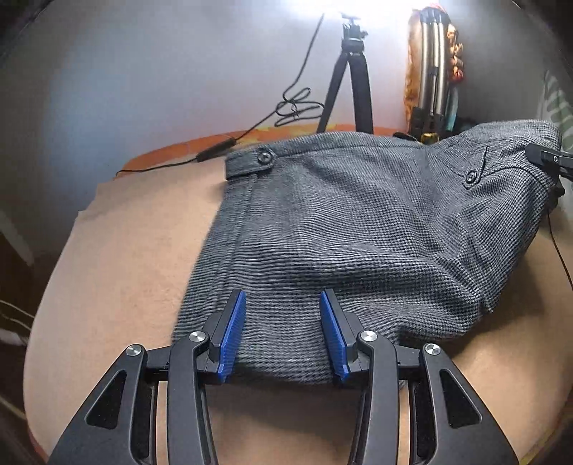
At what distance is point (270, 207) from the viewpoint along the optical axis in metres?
0.195

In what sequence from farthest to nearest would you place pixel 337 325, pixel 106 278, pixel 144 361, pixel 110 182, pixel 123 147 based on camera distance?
pixel 123 147 > pixel 110 182 > pixel 106 278 > pixel 337 325 > pixel 144 361

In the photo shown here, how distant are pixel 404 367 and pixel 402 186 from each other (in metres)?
0.183

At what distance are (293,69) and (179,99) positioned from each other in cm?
22.9

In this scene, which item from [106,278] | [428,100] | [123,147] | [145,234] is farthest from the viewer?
[123,147]

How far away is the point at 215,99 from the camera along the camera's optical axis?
348 mm

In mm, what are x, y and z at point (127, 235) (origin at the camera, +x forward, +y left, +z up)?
(219, 191, 3)

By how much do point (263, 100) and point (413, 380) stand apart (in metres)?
0.445

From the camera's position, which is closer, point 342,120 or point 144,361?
point 144,361

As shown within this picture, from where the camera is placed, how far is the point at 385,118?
0.369 m

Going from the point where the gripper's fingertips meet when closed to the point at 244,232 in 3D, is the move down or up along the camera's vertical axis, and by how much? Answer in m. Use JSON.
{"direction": "up", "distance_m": 0.039}

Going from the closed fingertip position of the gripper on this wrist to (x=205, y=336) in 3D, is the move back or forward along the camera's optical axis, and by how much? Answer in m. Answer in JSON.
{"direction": "back", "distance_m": 0.054}

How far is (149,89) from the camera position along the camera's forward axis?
0.307m

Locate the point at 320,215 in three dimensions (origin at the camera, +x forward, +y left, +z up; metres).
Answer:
(0.177, -0.030, 0.018)

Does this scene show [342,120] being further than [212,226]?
Yes

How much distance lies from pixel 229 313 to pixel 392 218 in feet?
0.479

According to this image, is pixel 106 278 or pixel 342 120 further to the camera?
pixel 342 120

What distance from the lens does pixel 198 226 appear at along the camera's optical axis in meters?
0.217

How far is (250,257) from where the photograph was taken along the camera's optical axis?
0.497 feet

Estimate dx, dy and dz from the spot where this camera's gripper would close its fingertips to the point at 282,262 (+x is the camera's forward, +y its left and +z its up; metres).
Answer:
(0.012, 0.000, 0.019)

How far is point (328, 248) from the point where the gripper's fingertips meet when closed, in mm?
46

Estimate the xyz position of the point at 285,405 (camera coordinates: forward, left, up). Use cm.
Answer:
(10.6, -0.1, -10.3)

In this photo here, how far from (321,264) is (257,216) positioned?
0.078 m

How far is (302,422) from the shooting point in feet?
0.319

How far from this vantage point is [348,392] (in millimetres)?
107

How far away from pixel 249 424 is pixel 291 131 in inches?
15.65

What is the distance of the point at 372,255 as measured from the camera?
136 mm
